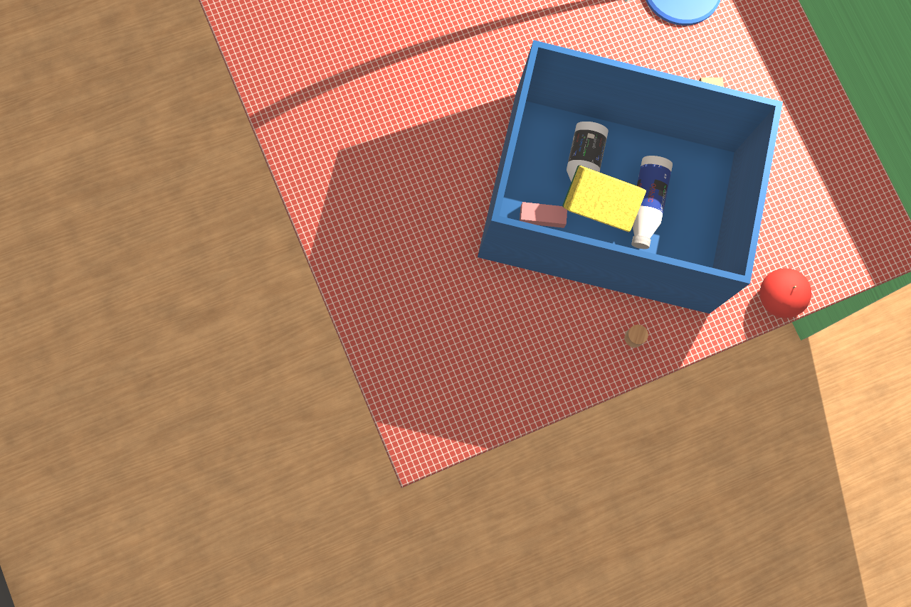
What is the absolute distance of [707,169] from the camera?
2126 millimetres

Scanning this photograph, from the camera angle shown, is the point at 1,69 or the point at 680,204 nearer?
the point at 680,204

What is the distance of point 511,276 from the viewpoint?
81.16 inches

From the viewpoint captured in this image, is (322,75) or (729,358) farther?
(729,358)

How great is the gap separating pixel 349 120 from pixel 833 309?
1.184m

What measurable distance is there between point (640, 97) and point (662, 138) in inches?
5.67

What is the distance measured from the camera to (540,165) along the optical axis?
2.104m

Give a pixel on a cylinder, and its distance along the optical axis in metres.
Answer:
(636,335), 2.025 metres

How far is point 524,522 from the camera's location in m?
2.744

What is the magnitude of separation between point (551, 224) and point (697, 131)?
29.4 centimetres

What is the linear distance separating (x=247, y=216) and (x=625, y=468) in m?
1.035

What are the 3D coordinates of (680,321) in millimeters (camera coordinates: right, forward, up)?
(374, 2067, -30)

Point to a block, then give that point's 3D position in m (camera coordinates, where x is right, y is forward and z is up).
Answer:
(543, 215), at (0.146, 2.061, 0.147)

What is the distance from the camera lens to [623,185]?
202.4 centimetres

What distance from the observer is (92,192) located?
2828 millimetres

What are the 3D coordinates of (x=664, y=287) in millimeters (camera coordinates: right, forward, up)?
(334, 1984, 26)

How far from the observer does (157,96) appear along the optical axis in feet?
9.478

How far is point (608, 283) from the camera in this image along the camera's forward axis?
2.034 m
